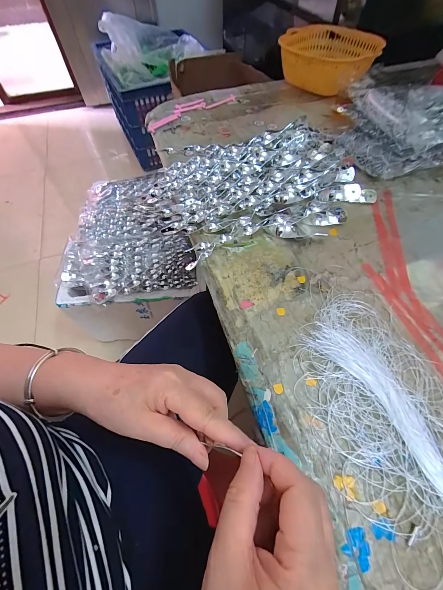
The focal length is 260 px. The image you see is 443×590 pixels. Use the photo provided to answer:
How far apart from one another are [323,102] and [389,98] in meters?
0.27

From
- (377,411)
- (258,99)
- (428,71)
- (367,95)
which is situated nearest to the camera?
(377,411)

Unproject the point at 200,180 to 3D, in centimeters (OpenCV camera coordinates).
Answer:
(-3.5, -19.4, 44.6)

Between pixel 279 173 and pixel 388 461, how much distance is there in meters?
0.42

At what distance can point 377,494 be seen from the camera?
9.66 inches

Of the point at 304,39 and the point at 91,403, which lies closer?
the point at 91,403

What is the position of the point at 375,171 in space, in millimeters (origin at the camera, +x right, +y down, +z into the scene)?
(286, -231, 492)

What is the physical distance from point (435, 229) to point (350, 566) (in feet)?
1.52

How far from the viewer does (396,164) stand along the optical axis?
480 millimetres

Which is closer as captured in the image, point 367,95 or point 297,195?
point 297,195

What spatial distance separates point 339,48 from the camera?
31.41 inches

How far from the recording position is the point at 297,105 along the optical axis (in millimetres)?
700

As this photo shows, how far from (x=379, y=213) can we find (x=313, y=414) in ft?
1.18

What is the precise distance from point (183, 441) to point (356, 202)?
46.0cm

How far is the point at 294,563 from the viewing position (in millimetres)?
127

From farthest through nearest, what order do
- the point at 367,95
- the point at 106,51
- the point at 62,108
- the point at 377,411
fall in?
the point at 62,108, the point at 106,51, the point at 367,95, the point at 377,411

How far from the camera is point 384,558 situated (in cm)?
22.3

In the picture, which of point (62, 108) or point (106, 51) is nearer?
point (106, 51)

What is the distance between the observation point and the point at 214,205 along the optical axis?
0.41 meters

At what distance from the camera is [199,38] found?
1.58m

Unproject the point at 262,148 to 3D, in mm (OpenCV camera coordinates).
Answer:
(73, -259, 466)

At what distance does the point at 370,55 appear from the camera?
2.095 feet

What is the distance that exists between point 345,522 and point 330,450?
0.06 m
